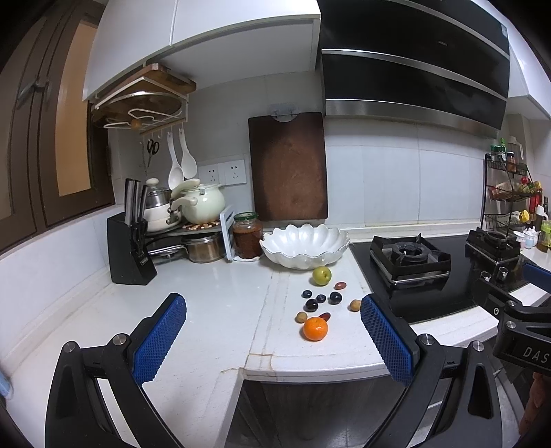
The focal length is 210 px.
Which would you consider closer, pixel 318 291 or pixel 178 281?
pixel 318 291

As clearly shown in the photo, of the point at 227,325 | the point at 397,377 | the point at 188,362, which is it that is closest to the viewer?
the point at 397,377

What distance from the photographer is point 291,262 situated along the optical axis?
564 millimetres

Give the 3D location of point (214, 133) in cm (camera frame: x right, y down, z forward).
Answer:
(-22.7, -39.0, 73.2)

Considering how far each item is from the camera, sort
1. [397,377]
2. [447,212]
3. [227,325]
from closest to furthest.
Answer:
1. [397,377]
2. [227,325]
3. [447,212]

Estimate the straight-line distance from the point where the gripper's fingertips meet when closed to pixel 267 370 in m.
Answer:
0.24

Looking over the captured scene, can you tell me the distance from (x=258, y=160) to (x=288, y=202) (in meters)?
0.19

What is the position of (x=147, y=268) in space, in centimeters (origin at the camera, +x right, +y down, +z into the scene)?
(-40.8, 11.2, 59.8)

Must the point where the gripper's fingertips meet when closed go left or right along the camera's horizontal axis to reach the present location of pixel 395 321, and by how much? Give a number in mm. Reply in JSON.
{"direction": "right", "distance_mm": 56}

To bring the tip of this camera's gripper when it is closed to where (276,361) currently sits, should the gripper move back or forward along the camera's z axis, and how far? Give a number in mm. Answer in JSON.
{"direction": "forward", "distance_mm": 176}

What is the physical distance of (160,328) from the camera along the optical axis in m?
0.08

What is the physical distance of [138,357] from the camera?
0.198 feet

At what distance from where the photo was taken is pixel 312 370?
0.917 ft

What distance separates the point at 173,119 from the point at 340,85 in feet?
1.91

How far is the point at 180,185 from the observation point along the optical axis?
647mm

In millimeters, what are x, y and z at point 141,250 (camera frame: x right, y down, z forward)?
(-419, 52, 579)

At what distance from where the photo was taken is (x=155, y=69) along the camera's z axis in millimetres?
365

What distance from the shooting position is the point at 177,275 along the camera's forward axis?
0.64 metres

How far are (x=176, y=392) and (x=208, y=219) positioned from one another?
1.797 ft

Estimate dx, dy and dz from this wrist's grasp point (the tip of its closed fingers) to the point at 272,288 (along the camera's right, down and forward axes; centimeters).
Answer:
(0.0, 10.4, 39.4)

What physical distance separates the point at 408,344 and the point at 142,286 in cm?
70.4

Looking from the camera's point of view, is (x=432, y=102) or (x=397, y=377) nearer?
(x=397, y=377)

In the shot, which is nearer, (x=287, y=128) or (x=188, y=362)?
(x=188, y=362)

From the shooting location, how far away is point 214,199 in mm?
695

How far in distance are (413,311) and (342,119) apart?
0.66 meters

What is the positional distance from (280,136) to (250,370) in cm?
69.0

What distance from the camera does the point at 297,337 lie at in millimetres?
356
